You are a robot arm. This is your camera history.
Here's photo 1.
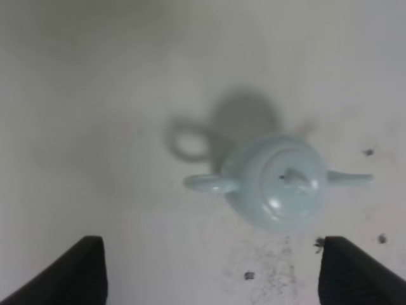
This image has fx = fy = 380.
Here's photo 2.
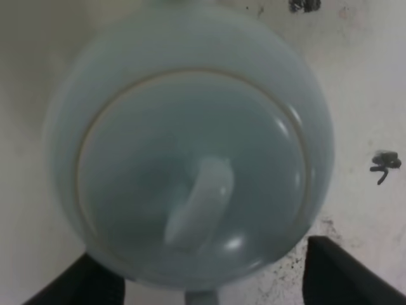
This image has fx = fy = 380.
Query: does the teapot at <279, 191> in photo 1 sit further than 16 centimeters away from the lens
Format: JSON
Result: {"result": true}
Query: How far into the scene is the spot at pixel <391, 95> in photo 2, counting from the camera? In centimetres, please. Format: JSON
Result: {"result_cm": 15.3}
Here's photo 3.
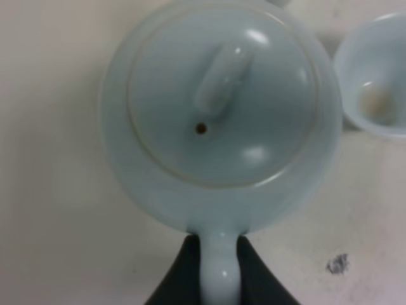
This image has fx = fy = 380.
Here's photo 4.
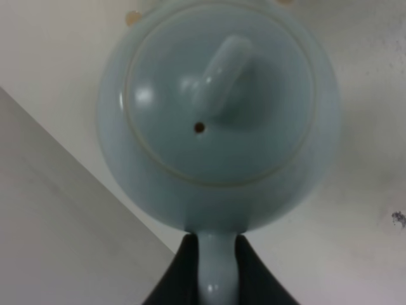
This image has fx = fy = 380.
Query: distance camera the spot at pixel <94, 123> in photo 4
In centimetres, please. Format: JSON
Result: {"result_cm": 30.1}
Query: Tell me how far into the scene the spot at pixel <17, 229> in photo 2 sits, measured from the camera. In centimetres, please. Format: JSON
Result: {"result_cm": 15.9}
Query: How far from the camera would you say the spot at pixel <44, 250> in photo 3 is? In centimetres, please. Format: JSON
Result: {"result_cm": 22.2}
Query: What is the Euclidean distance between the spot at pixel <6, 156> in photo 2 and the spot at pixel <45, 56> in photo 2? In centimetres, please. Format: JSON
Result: {"result_cm": 4.2}
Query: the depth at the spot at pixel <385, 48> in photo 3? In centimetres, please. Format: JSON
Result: {"result_cm": 18.9}
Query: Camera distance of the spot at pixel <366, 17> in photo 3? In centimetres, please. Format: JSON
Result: {"result_cm": 22.3}
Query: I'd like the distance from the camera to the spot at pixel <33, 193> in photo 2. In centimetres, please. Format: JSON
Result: {"result_cm": 15.4}
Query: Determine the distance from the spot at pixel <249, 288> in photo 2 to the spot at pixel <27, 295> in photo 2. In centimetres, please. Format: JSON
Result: {"result_cm": 9.9}
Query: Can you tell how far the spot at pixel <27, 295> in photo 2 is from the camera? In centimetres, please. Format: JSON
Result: {"result_cm": 17.0}
